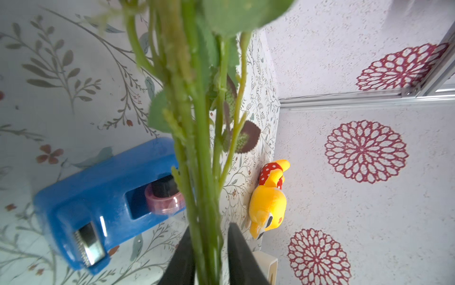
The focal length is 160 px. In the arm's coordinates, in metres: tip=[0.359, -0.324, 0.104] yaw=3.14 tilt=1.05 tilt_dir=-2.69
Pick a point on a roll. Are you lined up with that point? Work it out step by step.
Roll: pixel (163, 201)
Spot straight below the gripper: (164, 210)
Error right in the picture ≈ -0.001 m
Error up in the picture ≈ 0.006 m
Picture right, in the arm's axes = (cos(yaw), sin(yaw)) = (cos(3.14), sin(3.14)) = (-1.000, 0.002)
Picture up, in the arm's axes = (-sin(yaw), cos(yaw)) = (-0.002, -1.000)
Move = error right × picture right + error up × picture up = -0.001 × (-1.000, 0.002) + 0.006 × (-0.002, -1.000) = (0.001, -0.006) m
New position = tip + move = (0.359, -0.324) + (0.001, -0.006) = (0.360, -0.330) m
Distance to move = √(0.001² + (-0.006)²) = 0.006 m
Lined up (within 0.02 m)? 0.006 < 0.02, so yes
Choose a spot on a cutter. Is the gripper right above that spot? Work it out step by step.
Cutter: pixel (88, 244)
Spot straight below the gripper: (164, 210)
Error right in the picture ≈ -0.044 m
Error up in the picture ≈ -0.003 m
Picture right, in the arm's axes = (cos(yaw), sin(yaw)) = (cos(3.14), sin(3.14)) = (-1.000, 0.002)
Picture up, in the arm's axes = (-sin(yaw), cos(yaw)) = (-0.002, -1.000)
Move = error right × picture right + error up × picture up = -0.044 × (-1.000, 0.002) + (-0.003) × (-0.002, -1.000) = (0.044, 0.003) m
New position = tip + move = (0.359, -0.324) + (0.044, 0.003) = (0.403, -0.321) m
Distance to move = √(0.044² + 0.003²) = 0.044 m
Lined up (within 0.02 m)? 0.044 ≥ 0.02, so no
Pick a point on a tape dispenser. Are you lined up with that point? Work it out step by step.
Tape dispenser: pixel (105, 195)
Spot straight below the gripper: (164, 210)
Error right in the picture ≈ -0.032 m
Error up in the picture ≈ 0.018 m
Picture right, in the arm's axes = (cos(yaw), sin(yaw)) = (cos(3.14), sin(3.14)) = (-1.000, 0.002)
Picture up, in the arm's axes = (-sin(yaw), cos(yaw)) = (-0.002, -1.000)
Move = error right × picture right + error up × picture up = -0.032 × (-1.000, 0.002) + 0.018 × (-0.002, -1.000) = (0.032, -0.018) m
New position = tip + move = (0.359, -0.324) + (0.032, -0.018) = (0.391, -0.342) m
Distance to move = √(0.032² + (-0.018)²) = 0.037 m
Lined up (within 0.02 m)? 0.037 ≥ 0.02, so no
